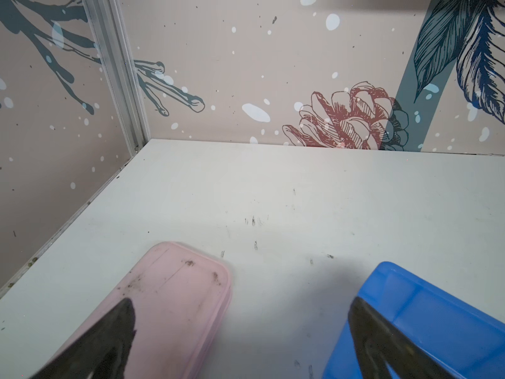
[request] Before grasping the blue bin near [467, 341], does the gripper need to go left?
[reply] No
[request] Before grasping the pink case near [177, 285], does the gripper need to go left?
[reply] Yes
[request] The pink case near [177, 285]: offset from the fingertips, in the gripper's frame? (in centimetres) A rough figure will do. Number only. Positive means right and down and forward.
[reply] [-5, 6, 6]
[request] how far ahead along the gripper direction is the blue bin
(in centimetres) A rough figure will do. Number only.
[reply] 2
